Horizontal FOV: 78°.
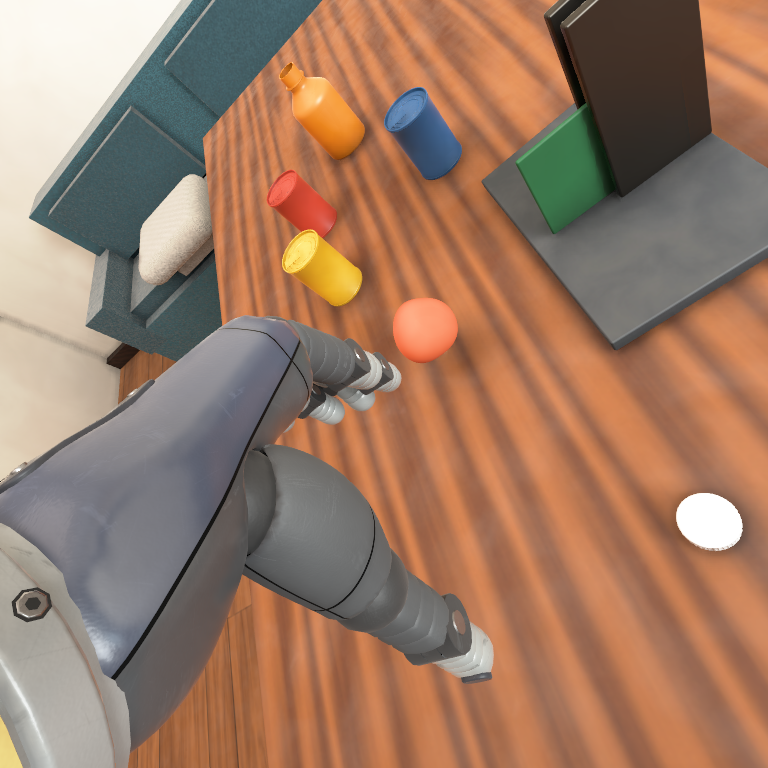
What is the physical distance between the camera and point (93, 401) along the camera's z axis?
269.0 centimetres

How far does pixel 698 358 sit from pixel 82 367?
3140 millimetres

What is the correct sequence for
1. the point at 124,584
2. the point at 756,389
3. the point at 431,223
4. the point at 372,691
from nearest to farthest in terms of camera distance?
the point at 124,584 < the point at 756,389 < the point at 372,691 < the point at 431,223

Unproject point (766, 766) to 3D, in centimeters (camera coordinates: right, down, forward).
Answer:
(20.6, 20.6, 25.3)

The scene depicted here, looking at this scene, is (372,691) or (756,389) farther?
(372,691)

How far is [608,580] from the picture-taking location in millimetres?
327

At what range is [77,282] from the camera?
8.234ft

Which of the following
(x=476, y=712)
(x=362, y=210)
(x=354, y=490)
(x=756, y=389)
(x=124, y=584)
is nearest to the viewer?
(x=124, y=584)

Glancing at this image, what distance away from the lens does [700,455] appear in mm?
322

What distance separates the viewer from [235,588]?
3.39 inches

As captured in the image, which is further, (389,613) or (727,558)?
(727,558)

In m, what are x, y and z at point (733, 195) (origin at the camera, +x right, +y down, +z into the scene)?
(0.266, -0.143, 0.357)

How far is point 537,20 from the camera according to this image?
0.59 metres

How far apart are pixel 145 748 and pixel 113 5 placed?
2665mm

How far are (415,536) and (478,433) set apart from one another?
11.0cm

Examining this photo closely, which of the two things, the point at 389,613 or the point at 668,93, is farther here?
the point at 668,93

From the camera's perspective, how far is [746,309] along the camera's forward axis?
1.108 ft

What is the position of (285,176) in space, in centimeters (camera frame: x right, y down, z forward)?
(-14.0, -29.5, 66.7)

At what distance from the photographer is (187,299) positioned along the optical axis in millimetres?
1896

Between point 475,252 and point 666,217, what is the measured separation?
0.18m

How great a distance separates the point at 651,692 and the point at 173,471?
1.124 feet

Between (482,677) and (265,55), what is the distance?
2.02 m

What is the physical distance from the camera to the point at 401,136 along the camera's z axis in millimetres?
544
